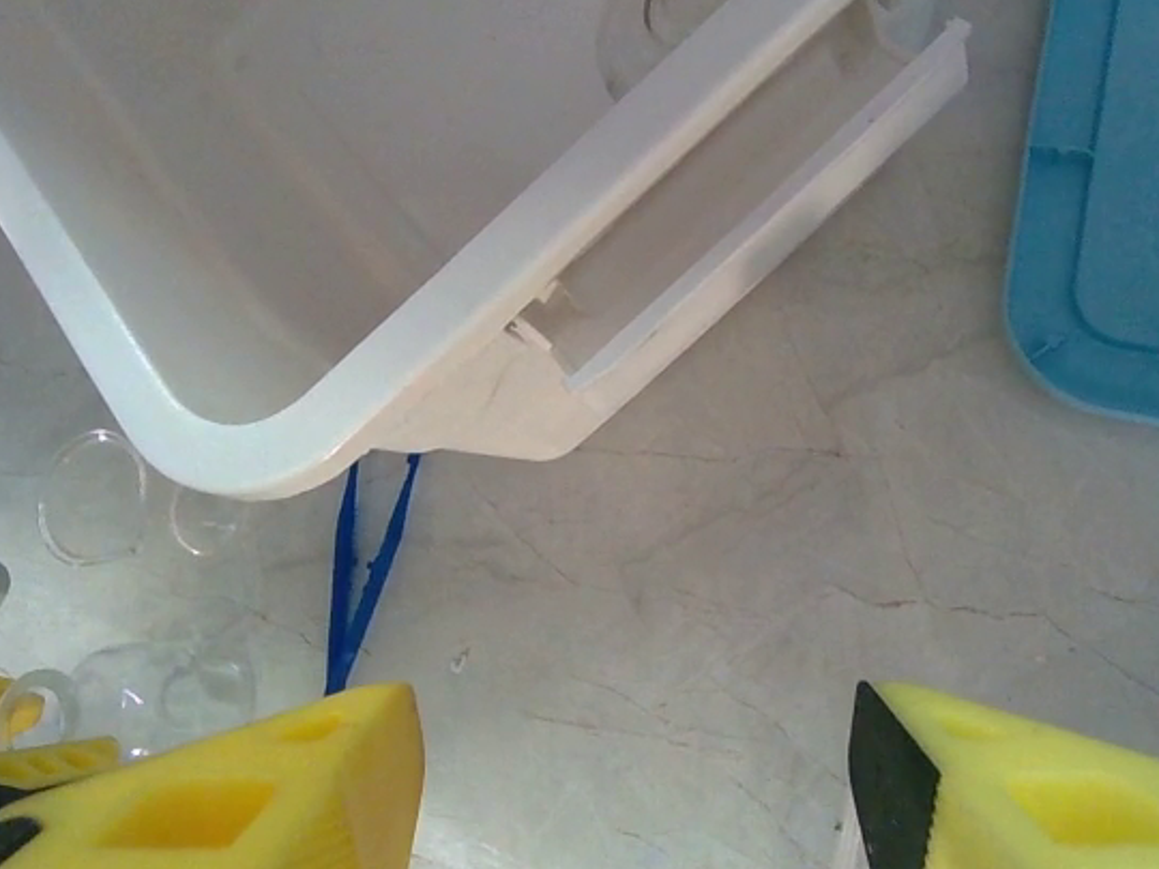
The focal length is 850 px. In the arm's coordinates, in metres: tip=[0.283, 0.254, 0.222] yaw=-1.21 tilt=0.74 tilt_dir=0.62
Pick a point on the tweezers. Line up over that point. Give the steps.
Tweezers: pixel (346, 608)
Where the gripper would land: (776, 655)
Error right in the image ~ -0.165 m
Error up in the image ~ 0.018 m
Image right, in the arm's axes = (cos(yaw), sin(yaw)) = (cos(-1.21), sin(-1.21)) = (0.353, -0.936)
Image up, in the arm's axes = (-sin(yaw), cos(yaw)) = (0.936, 0.353)
Move = error right * image right + error up * image up = -0.165 * (0.353, -0.936) + 0.018 * (0.936, 0.353) = (-0.041, 0.161) m
Goal = tip + move = (0.283, 0.254) + (-0.041, 0.161) = (0.242, 0.415) m
Length of the move = sqrt((-0.041)**2 + 0.161**2) = 0.166 m
Lined up already (within 0.02 m)? 0.166 >= 0.02, so no
